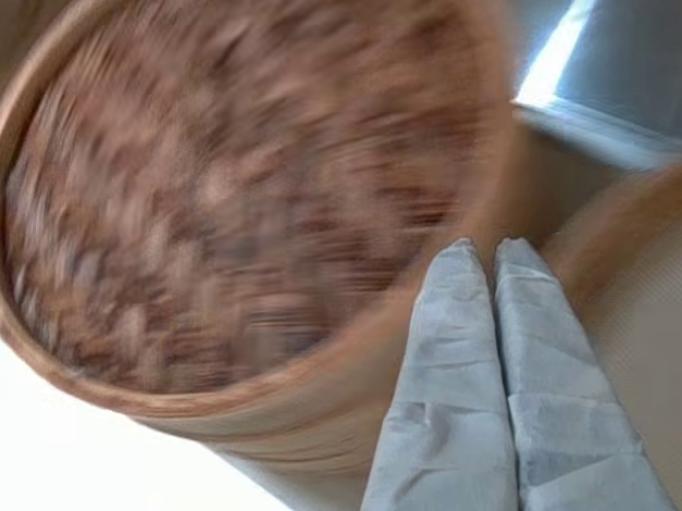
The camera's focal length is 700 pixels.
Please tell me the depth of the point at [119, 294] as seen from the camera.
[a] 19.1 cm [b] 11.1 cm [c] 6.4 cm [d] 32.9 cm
[d] 32.9 cm
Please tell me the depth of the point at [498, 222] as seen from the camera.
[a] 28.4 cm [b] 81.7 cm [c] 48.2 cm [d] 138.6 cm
[a] 28.4 cm
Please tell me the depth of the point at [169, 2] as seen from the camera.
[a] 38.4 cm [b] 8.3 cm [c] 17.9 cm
[a] 38.4 cm
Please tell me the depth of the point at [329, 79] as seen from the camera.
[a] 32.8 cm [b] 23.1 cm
[a] 32.8 cm
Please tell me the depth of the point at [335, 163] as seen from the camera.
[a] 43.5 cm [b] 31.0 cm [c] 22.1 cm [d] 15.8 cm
[b] 31.0 cm
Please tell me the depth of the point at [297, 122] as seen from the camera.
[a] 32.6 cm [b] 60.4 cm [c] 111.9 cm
[a] 32.6 cm
